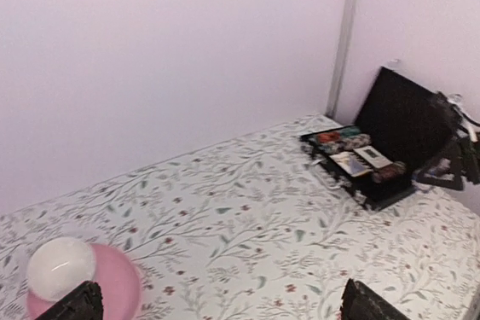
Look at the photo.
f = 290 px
1. how far till the fingertips are even with the pink saucer @ <117, 276>
1: 47.5 cm
2: 23.9 cm
2: 23.9 cm
2. lateral offset of the pink saucer @ <117, 276> from the gripper fingers?
1: left 17.3 cm
2: right 17.3 cm
1: left 17.3 cm
